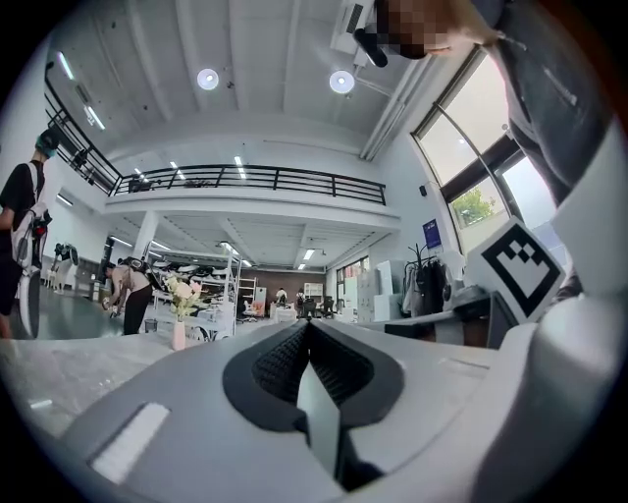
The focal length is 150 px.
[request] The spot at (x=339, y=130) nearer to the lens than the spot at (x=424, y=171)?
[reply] no
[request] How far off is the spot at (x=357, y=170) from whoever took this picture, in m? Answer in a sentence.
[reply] The depth of the spot at (x=357, y=170) is 3.63 metres.
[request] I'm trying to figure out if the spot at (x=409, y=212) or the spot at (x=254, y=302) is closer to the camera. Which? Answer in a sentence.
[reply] Of the spot at (x=254, y=302) and the spot at (x=409, y=212), the one nearer the lens is the spot at (x=409, y=212).
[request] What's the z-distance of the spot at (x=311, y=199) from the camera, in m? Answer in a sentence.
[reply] Seen from the camera, the spot at (x=311, y=199) lies at a depth of 2.66 metres.
